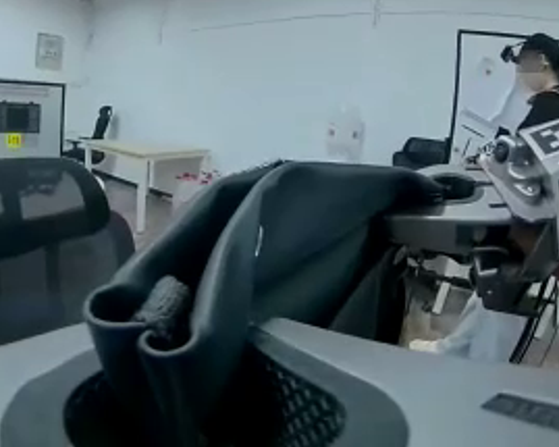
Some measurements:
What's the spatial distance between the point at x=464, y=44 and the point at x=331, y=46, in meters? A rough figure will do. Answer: 1.42
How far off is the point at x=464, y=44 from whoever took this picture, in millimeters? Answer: 1489
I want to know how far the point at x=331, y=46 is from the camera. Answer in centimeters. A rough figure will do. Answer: 262
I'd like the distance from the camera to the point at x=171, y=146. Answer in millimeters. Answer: 3338
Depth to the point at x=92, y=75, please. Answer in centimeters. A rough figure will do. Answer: 410
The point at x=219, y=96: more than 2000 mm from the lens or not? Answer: yes
